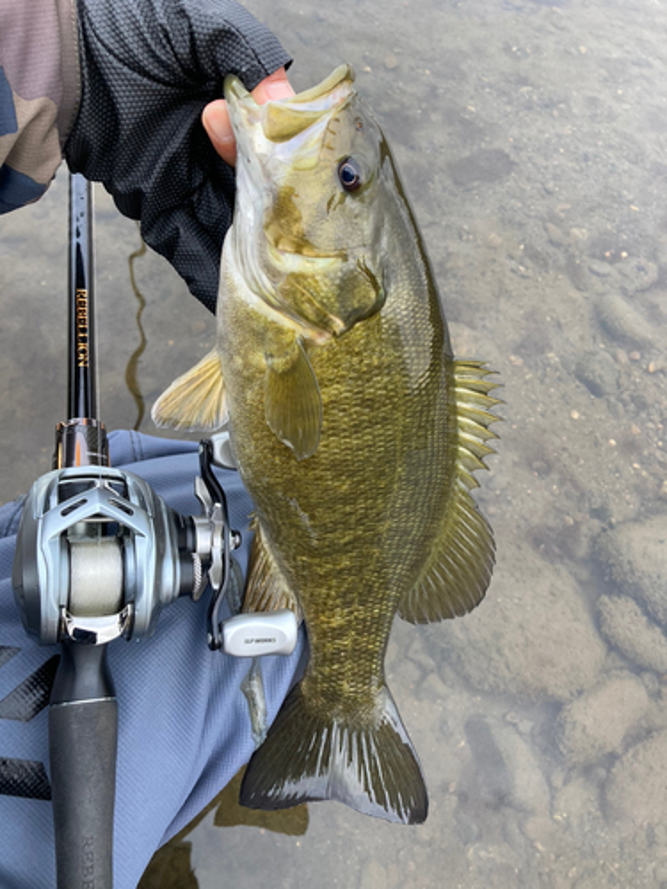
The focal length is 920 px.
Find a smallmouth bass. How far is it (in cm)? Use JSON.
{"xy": [340, 434], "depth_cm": 40.7}
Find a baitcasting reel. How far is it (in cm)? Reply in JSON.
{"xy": [130, 559], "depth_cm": 37.4}
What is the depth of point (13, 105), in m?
0.431
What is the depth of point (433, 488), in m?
0.436
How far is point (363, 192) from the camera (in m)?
0.402
